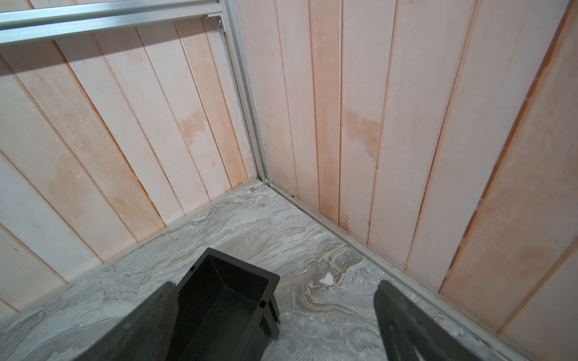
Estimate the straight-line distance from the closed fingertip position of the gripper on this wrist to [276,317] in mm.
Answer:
215

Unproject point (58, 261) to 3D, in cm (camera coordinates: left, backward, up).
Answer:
(43.4, -39.4, -15.1)

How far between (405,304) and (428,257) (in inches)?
11.18

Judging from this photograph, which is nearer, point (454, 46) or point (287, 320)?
point (454, 46)

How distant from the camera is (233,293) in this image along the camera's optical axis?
32.9 centimetres

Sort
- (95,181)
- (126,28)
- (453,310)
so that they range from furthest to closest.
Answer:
(95,181)
(126,28)
(453,310)

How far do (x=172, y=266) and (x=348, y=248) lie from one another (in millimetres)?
343

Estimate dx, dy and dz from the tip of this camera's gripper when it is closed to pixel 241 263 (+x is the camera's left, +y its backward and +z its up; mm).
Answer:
(55, -188, -59)

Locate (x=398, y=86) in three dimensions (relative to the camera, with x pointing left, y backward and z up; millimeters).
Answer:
(-136, -234, 100)

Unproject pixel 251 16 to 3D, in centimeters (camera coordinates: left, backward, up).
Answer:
(5.5, -37.2, 27.9)

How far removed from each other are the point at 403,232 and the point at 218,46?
0.487 m

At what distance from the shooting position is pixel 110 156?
1.281 ft

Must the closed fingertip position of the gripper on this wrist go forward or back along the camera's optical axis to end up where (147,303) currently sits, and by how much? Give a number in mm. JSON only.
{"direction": "back", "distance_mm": 18}

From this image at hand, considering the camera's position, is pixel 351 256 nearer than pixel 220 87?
Yes

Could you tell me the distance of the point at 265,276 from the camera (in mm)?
262

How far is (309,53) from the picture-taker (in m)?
0.307

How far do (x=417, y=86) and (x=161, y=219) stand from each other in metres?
0.529

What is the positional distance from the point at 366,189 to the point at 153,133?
16.70 inches

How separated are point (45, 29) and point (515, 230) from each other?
63.8 centimetres

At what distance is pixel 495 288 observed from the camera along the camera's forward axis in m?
0.241

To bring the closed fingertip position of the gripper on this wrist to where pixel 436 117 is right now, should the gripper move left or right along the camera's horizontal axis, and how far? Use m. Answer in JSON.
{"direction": "right", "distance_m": 0.167}

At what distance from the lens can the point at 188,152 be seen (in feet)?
1.524

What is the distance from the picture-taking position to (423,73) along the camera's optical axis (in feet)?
0.691

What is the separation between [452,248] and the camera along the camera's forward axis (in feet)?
0.865

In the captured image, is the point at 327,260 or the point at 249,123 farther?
the point at 249,123

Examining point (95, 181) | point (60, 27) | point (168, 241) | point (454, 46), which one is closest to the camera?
point (454, 46)

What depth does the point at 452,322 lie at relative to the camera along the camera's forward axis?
0.860 ft
